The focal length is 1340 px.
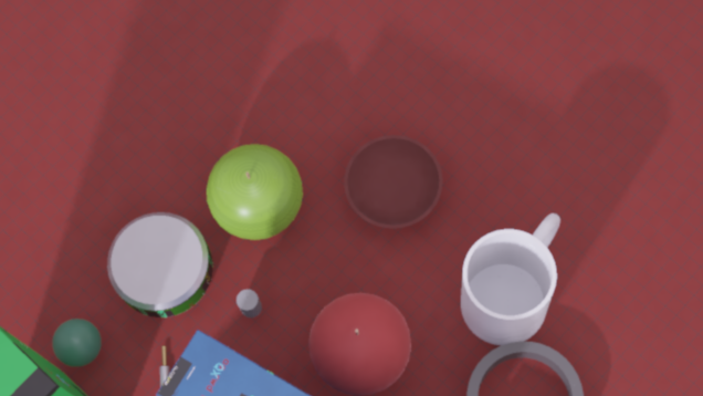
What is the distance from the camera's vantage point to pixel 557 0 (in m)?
1.210

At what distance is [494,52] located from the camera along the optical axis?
1.198 m

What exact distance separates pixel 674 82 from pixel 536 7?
14.1cm

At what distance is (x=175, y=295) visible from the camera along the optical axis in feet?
3.635

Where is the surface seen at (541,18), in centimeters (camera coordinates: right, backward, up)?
(17.1, -120.6, 16.2)

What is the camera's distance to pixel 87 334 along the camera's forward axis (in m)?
1.102

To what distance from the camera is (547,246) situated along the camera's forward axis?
1.111 meters

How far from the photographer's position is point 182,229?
3.693 ft

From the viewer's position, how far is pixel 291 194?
1106 mm

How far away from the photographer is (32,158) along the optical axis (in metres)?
1.192

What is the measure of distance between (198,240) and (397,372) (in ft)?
0.665

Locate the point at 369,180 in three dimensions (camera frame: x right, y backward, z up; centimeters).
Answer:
(1.6, -116.2, 1.5)

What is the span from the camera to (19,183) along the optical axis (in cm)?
118.5

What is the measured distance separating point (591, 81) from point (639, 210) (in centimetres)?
12.6

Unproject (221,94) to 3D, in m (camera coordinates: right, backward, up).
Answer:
(-0.116, -1.201, 0.093)
